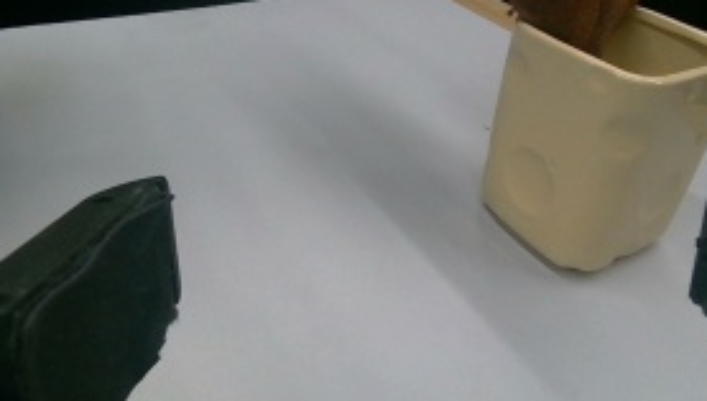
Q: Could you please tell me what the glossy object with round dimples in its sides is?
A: A cream-coloured ceramic pot or cup
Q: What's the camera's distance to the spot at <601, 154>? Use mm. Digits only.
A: 224
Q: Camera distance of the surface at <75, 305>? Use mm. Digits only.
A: 67
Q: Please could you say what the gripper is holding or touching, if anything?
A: Nothing that can be seen
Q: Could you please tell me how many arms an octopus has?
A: An octopus has eight arms.
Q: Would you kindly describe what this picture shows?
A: A cream, dimpled container with something brown in it stands on a pale grey-white surface, with dark gripper fingers at the left and right edges.
